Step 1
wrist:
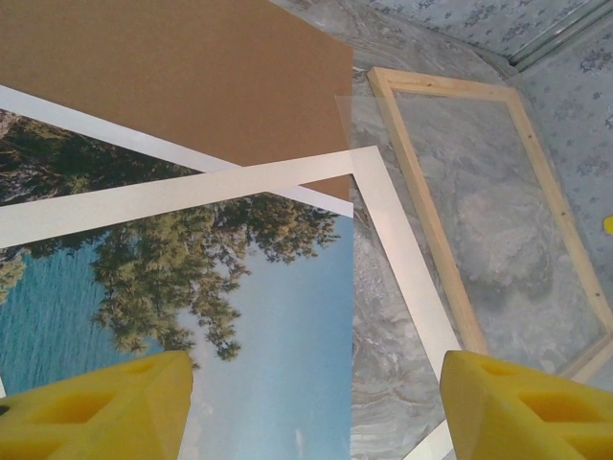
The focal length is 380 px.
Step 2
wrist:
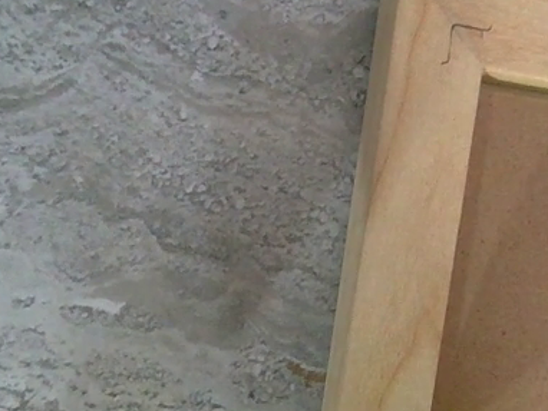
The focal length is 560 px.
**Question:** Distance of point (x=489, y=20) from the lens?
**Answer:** 3.7 in.

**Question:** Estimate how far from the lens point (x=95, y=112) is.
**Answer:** 3.9 in.

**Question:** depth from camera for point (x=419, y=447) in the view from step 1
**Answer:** 12.9 in.

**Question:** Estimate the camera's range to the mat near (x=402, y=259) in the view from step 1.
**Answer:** 15.3 in.

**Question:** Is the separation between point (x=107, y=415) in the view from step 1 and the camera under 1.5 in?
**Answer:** No.

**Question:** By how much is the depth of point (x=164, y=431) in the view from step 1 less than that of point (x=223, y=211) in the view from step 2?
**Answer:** 0.9 in.

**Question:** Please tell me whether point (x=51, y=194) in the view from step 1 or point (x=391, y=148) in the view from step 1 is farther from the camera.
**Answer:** Point (x=391, y=148) in the view from step 1.

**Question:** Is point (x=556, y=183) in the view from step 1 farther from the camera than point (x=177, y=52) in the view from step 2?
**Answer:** Yes.

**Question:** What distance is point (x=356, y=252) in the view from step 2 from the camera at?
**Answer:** 3.7 in.

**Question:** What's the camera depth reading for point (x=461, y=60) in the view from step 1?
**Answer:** 23.5 in.

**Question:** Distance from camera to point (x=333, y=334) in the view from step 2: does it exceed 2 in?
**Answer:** Yes.

